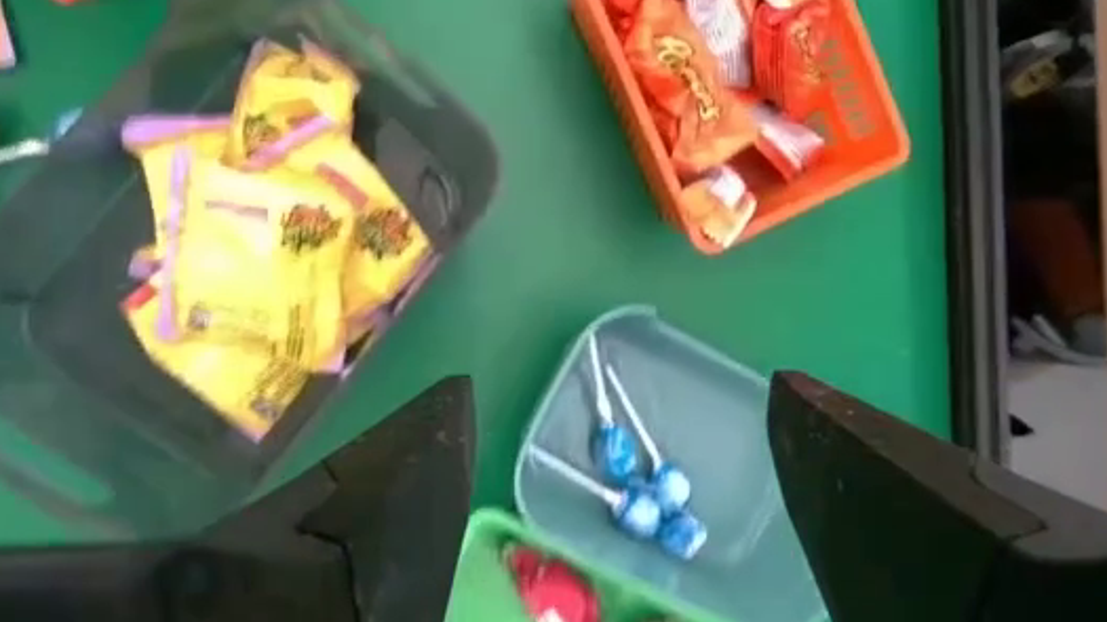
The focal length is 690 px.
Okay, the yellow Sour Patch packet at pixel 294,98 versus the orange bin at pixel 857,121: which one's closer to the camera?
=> yellow Sour Patch packet
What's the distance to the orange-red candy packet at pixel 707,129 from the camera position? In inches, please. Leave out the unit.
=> 11.8
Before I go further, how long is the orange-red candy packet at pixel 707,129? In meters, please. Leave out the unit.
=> 0.080
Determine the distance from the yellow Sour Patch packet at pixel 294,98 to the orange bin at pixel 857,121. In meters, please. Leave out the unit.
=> 0.252
